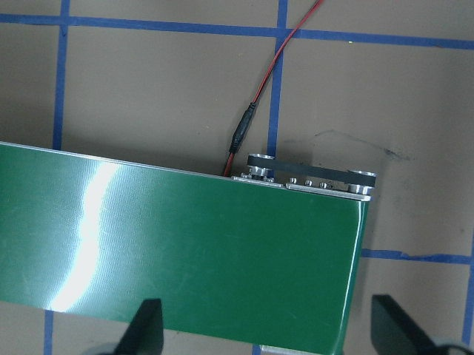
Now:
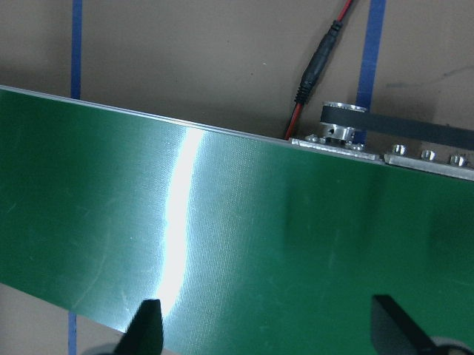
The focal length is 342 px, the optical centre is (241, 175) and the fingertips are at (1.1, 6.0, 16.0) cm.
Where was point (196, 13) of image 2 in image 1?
[157, 92]
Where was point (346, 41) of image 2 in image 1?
[259, 115]
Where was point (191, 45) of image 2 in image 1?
[154, 113]
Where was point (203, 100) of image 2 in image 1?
[164, 150]
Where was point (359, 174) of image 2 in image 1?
[267, 196]
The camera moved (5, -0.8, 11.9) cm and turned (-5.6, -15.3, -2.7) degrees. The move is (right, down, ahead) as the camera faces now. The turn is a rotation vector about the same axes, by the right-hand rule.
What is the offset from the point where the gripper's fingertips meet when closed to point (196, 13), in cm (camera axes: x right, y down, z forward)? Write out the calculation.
Match in image 1: (157, 92)
Lens distortion: small
Corrected for the turn = (157, 92) rotated by (5.6, 15.3, 2.7) degrees = (254, 57)
Disparity in x = 254 - 196 = 58 px
Pixels from centre = 254 - 241 = 13 px
Depth = (focal length · move right - pixels from centre · move ahead) / disparity = (342 · 5 - 13 · 11.9) / 58 = (1710 - 154.7) / 58 = 1555.3 / 58 = 26.8 cm
Right of the camera = (x - centre x) · depth / focal length = (196 - 241) · 26.8 / 342 = -3.5 cm
Down from the camera = (y - centre y) · depth / focal length = (13 - 175) · 26.8 / 342 = -12.7 cm
From the fingertips = (right, down, depth) - fingertips = (-3.5, -12.7, 26.8) - (1.1, 6.0, 16.0) = (-4.6, -18.7, 10.8) cm
Would the fingertips close on that exact spot? no
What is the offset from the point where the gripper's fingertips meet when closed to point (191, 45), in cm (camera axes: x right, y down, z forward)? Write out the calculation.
Match in image 1: (154, 113)
Lens distortion: small
Corrected for the turn = (154, 113) rotated by (5.6, 15.3, 2.7) degrees = (250, 78)
Disparity in x = 250 - 191 = 59 px
Pixels from centre = 250 - 241 = 9 px
Depth = (focal length · move right - pixels from centre · move ahead) / disparity = (342 · 5 - 9 · 11.9) / 59 = (1710 - 107.1) / 59 = 1602.9 / 59 = 27.2 cm
Right of the camera = (x - centre x) · depth / focal length = (191 - 241) · 27.2 / 342 = -4.0 cm
Down from the camera = (y - centre y) · depth / focal length = (45 - 175) · 27.2 / 342 = -10.3 cm
From the fingertips = (right, down, depth) - fingertips = (-4.0, -10.3, 27.2) - (1.1, 6.0, 16.0) = (-5.1, -16.3, 11.2) cm
Would the fingertips close on that exact spot? no
